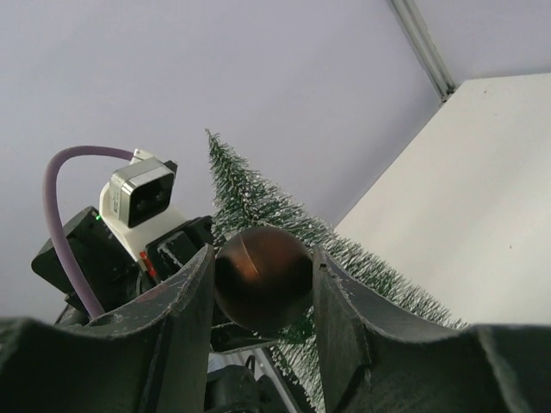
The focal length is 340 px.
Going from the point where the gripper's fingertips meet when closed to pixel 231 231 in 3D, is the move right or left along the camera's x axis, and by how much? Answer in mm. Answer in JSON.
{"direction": "left", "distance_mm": 25}

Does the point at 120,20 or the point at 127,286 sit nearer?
the point at 127,286

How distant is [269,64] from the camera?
26.09 inches

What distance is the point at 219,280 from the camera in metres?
0.139

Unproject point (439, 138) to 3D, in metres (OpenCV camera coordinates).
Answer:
(0.339, -0.147, 0.692)

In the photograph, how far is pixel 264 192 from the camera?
0.218 metres

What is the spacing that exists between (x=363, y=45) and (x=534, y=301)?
580 millimetres

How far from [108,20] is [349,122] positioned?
1.657 ft

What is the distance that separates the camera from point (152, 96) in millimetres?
603

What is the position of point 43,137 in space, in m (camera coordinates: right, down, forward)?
(-0.386, -0.120, 0.555)

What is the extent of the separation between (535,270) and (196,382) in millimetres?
463

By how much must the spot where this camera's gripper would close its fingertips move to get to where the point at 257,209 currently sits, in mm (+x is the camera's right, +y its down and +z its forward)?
(-7, -20, 64)

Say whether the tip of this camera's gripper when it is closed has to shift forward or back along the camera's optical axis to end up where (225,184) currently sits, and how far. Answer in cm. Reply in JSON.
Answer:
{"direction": "forward", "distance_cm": 7.3}

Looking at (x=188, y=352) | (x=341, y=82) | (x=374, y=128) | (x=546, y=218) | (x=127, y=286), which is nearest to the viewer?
(x=188, y=352)

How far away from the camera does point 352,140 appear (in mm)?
775

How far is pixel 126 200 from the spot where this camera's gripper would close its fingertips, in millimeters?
133

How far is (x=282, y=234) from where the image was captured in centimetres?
14.7

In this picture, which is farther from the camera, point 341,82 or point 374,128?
point 374,128

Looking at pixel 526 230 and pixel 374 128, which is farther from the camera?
pixel 374 128

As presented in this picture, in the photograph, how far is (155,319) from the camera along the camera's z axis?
73 mm

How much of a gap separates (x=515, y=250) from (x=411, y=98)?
48.3 cm

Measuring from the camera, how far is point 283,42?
2.169 ft

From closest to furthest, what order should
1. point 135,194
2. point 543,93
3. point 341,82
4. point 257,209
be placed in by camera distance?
point 257,209 → point 135,194 → point 543,93 → point 341,82

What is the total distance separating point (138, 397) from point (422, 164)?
0.703 m

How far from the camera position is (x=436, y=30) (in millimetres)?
720

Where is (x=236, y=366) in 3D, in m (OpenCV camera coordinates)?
(-0.054, 0.217, 0.462)

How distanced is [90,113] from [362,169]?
57.7 centimetres
